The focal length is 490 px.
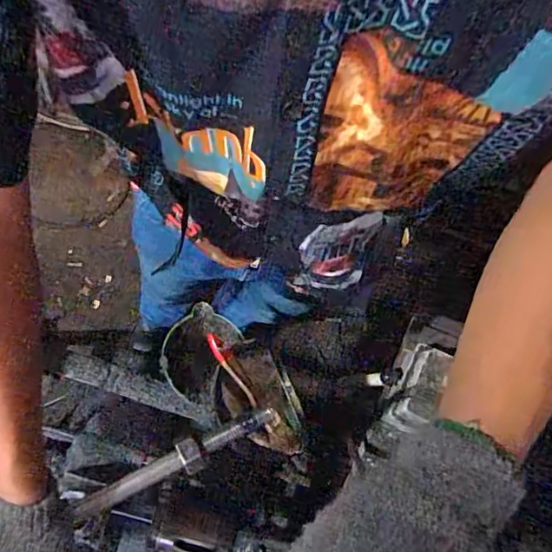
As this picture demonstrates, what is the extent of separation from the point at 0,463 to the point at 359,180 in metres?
0.31

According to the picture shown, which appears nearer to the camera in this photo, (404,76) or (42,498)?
(404,76)

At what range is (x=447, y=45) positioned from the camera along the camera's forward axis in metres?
0.23

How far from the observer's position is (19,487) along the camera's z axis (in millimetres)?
317

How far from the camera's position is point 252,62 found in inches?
10.02

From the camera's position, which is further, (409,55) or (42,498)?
(42,498)

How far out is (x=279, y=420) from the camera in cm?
60.3

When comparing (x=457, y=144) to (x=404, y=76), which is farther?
(x=457, y=144)

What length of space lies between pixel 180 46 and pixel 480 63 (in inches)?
5.59

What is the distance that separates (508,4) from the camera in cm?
21.4

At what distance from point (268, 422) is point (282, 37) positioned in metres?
0.47

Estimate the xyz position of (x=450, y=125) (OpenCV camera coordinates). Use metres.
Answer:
(0.096, -0.083, 0.304)

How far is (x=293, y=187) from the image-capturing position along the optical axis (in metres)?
0.32

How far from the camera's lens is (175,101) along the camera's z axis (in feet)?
0.95

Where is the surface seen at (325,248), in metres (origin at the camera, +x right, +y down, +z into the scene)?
(0.044, -0.024, 0.485)

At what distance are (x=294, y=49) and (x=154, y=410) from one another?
57.4 cm

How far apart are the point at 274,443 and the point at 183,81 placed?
456 millimetres

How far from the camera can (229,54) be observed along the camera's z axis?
0.25m

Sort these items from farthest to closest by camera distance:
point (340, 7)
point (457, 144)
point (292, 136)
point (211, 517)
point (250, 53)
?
point (211, 517) → point (457, 144) → point (292, 136) → point (250, 53) → point (340, 7)

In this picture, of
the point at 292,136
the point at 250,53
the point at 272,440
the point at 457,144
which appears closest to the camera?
the point at 250,53

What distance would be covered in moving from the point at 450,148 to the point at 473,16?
0.370ft

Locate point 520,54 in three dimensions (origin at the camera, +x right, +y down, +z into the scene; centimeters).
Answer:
(10.2, -9.3, 23.6)

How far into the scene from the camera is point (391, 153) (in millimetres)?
306
